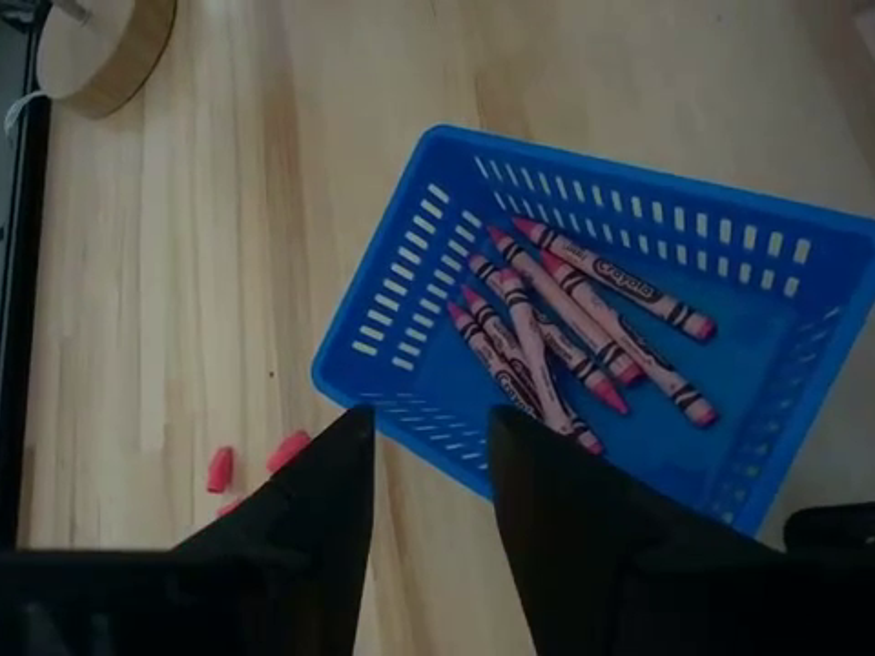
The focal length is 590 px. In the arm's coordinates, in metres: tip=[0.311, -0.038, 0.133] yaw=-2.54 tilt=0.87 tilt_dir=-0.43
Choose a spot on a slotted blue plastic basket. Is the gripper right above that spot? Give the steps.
Slotted blue plastic basket: pixel (777, 263)
Spot straight below the gripper: (608, 496)
Offset right in the picture ≈ 0.067 m
Offset up in the picture ≈ 0.062 m
Picture right, in the arm's axes = (cos(yaw), sin(yaw)) = (cos(-2.54), sin(-2.54)) = (-0.824, -0.566)
Picture up, in the arm's axes = (-sin(yaw), cos(yaw)) = (0.566, -0.824)
Move = offset right * picture right + offset up * picture up = 0.067 * (-0.824, -0.566) + 0.062 * (0.566, -0.824) = (-0.020, -0.089) m
Target = tip + move = (0.311, -0.038) + (-0.020, -0.089) = (0.291, -0.127) m
Distance to move = sqrt((-0.020)^2 + (-0.089)^2) = 0.091 m
Lined up (within 0.02 m)? 0.091 >= 0.02, so no
